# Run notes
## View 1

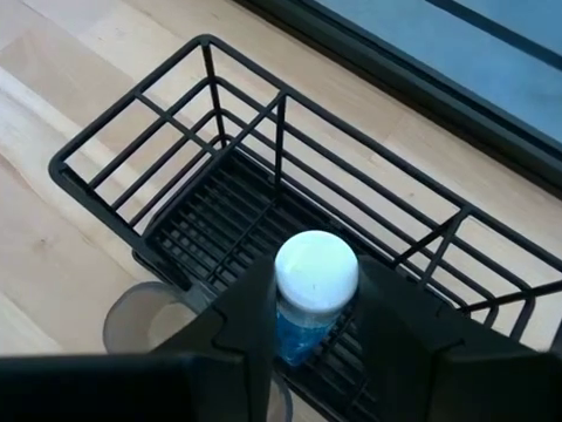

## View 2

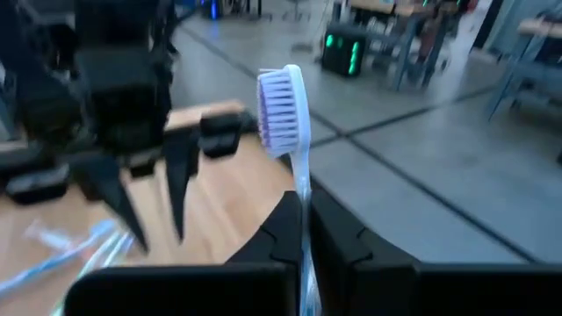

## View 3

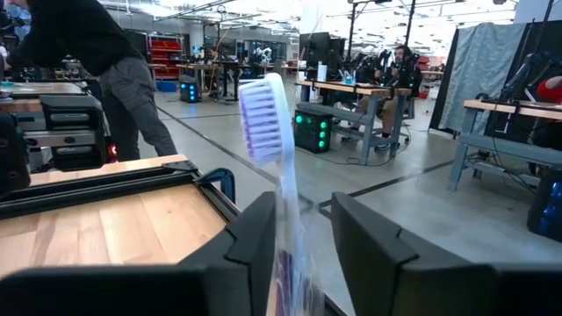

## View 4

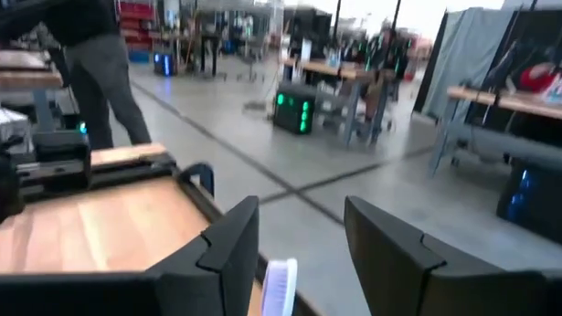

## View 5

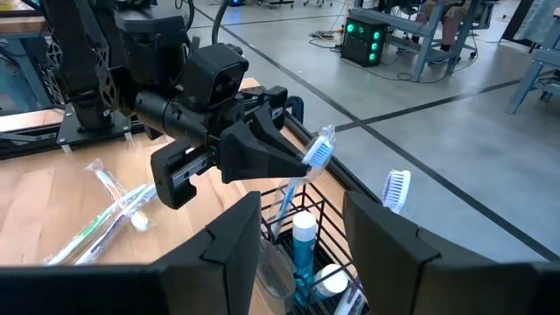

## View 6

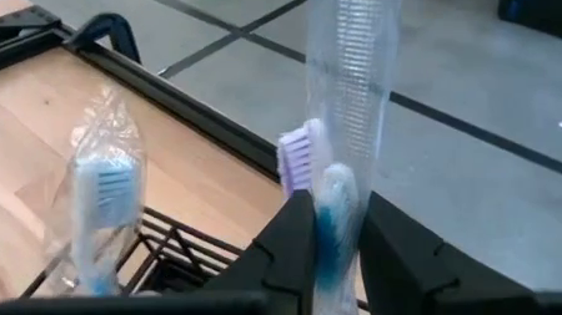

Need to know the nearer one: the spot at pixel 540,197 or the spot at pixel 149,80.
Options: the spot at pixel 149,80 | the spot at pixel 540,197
the spot at pixel 149,80
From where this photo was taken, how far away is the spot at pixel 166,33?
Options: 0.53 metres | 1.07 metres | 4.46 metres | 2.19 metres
2.19 metres
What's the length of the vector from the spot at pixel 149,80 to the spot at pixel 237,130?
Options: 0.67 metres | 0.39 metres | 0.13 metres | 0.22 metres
0.13 metres
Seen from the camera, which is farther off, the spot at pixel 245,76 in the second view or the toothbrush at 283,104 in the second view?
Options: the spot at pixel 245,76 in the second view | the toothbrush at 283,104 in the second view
the spot at pixel 245,76 in the second view
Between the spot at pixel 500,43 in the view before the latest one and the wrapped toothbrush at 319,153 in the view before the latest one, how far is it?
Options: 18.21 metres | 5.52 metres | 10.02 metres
5.52 metres
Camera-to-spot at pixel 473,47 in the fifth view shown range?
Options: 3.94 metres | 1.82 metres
3.94 metres
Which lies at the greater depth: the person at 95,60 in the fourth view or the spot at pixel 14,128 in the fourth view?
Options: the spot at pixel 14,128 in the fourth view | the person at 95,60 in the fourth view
the spot at pixel 14,128 in the fourth view
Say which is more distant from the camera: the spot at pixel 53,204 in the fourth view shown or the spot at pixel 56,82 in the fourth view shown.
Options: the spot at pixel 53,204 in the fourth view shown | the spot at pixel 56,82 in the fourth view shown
the spot at pixel 56,82 in the fourth view shown
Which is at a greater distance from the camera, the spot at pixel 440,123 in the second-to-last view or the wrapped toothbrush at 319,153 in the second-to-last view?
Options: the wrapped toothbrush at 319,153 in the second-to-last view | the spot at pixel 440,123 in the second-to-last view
the spot at pixel 440,123 in the second-to-last view
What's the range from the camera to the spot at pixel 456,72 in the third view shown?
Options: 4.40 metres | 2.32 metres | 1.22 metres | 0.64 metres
4.40 metres
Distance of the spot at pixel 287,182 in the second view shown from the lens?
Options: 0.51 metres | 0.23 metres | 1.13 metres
0.51 metres
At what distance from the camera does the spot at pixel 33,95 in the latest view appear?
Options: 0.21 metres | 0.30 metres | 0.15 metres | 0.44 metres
0.44 metres
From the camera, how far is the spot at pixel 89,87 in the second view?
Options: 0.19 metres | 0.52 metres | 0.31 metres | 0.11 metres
0.19 metres
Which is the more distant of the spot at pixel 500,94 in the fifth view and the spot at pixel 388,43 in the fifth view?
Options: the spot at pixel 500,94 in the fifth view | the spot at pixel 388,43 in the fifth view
the spot at pixel 388,43 in the fifth view
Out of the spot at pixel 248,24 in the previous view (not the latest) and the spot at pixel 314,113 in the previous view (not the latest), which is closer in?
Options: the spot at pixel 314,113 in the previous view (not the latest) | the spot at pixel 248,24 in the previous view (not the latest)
the spot at pixel 314,113 in the previous view (not the latest)
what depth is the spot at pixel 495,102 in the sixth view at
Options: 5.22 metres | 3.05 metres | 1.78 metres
1.78 metres
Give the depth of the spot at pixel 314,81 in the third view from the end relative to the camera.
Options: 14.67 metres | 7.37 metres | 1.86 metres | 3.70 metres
3.70 metres
